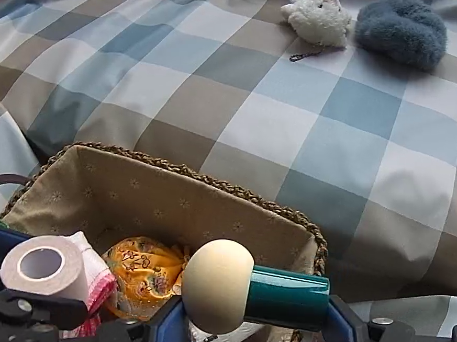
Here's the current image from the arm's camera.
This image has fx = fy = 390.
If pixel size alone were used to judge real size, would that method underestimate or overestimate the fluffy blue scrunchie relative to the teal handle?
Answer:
underestimate
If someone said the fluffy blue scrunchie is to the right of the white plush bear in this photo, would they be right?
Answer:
yes
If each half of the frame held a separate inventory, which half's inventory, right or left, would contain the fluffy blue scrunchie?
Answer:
right
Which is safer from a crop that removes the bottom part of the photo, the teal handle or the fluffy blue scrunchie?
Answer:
the fluffy blue scrunchie
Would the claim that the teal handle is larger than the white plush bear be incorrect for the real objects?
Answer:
yes
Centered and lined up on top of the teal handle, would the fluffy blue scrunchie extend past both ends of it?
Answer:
yes
